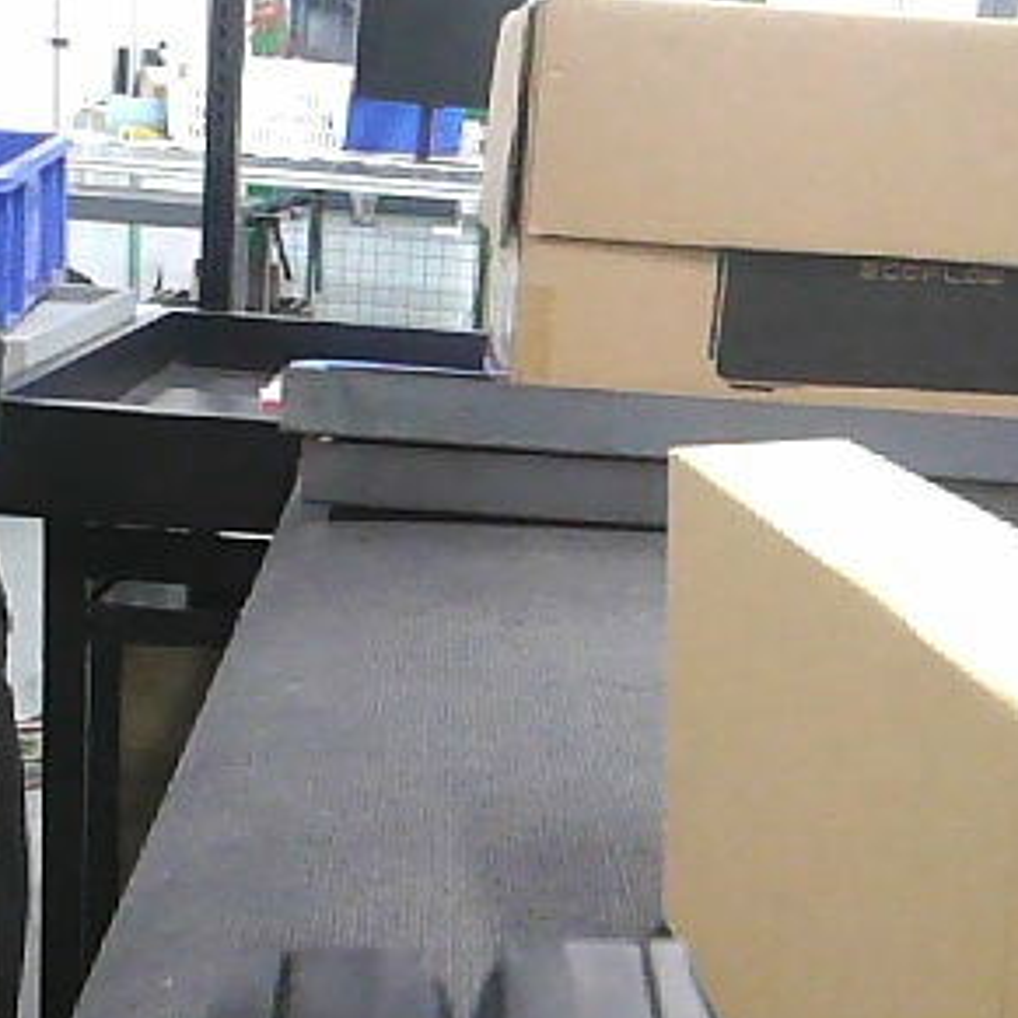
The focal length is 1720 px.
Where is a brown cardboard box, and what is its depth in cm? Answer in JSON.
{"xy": [865, 211], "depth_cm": 99.1}
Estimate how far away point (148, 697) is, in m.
1.602
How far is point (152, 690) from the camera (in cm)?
159.9
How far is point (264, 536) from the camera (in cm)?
146.2
